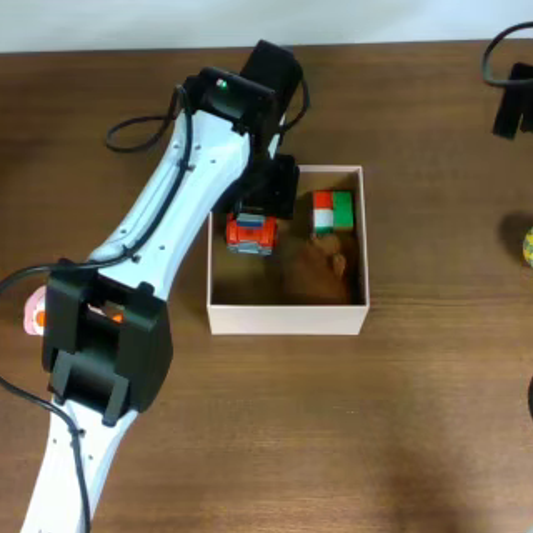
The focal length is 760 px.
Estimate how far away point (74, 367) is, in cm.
60.8
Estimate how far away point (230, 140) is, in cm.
63.6
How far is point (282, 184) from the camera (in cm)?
83.1
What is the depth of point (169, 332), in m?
0.60
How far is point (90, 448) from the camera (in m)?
0.62
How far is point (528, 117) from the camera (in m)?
0.68
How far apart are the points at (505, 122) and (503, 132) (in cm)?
1.0
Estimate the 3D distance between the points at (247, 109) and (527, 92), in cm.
26.4
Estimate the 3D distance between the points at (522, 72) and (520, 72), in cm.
0.2
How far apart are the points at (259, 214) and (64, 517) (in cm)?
37.6
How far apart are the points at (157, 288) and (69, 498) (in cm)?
20.8
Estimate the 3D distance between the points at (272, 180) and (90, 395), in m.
0.32
